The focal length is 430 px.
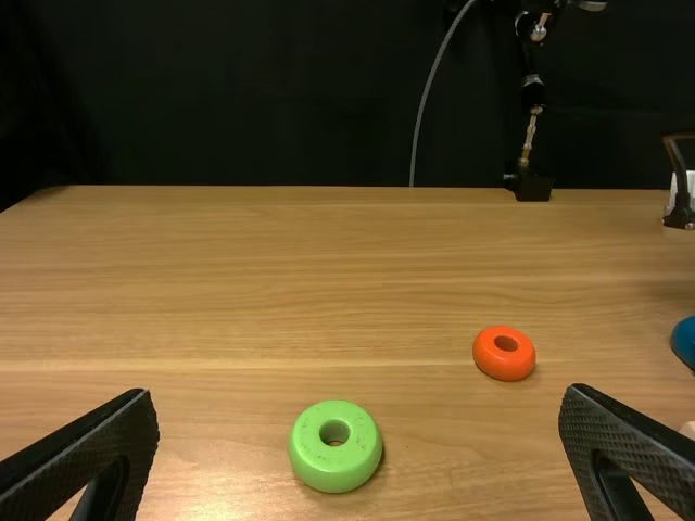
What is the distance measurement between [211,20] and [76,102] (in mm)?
243

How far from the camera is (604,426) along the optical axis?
0.224 feet

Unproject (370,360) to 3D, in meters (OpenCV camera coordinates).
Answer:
(0.014, 0.075, 0.312)

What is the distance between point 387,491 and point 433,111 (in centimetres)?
56.6

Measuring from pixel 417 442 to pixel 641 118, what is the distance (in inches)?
27.34

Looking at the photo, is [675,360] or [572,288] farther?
[572,288]

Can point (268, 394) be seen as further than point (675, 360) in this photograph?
No

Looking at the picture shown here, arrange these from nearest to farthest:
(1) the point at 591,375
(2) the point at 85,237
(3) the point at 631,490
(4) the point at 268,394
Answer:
(3) the point at 631,490 < (4) the point at 268,394 < (1) the point at 591,375 < (2) the point at 85,237

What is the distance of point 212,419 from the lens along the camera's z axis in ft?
0.867

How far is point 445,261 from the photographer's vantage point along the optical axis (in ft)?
1.436

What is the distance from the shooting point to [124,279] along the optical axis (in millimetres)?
397

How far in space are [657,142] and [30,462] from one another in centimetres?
87.8

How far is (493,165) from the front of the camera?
2.295 feet

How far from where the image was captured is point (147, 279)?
0.398 metres

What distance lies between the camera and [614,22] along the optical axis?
612 mm

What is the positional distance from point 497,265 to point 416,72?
0.350m

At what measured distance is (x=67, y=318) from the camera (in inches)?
13.58

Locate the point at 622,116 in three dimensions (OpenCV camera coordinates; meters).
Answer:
(0.439, -0.229, 0.679)

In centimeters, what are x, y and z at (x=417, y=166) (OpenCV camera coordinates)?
(10.9, -15.1, 69.9)

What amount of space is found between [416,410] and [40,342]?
0.285 meters

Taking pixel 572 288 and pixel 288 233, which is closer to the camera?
pixel 572 288

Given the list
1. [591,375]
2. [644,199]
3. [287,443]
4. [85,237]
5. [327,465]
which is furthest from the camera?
[644,199]

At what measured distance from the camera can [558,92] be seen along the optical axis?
0.659 meters
